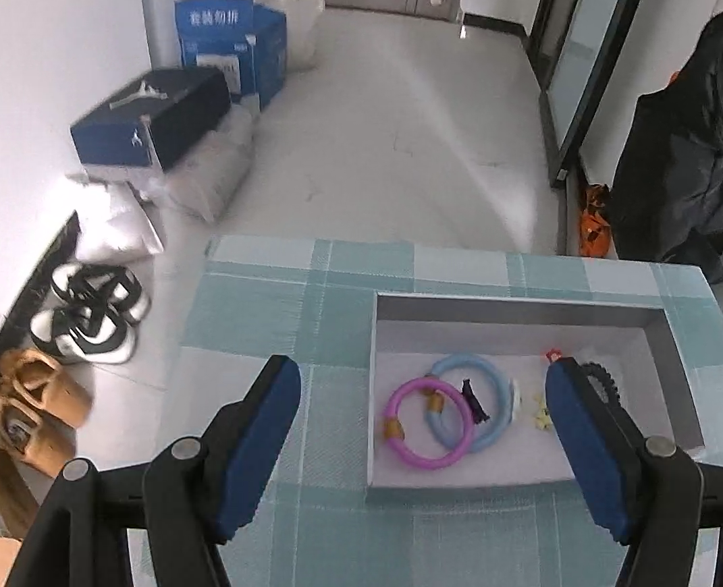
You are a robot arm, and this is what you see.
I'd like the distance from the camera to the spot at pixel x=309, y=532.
I'd say 19.3 cm.
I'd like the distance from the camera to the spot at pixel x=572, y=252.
I'd say 81.6 cm.
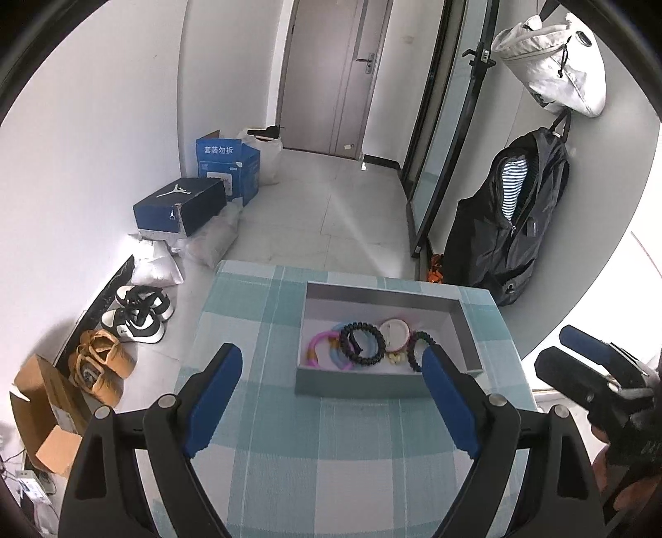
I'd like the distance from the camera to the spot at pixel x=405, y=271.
I'd say 109.2 cm.
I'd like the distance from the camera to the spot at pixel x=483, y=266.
I'd say 48.1 cm.
